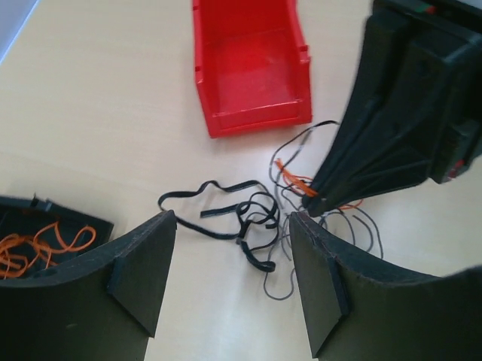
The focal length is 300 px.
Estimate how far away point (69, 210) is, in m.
0.296
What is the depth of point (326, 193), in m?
0.186
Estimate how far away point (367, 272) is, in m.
0.072
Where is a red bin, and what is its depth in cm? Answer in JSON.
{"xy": [251, 67], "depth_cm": 39.7}
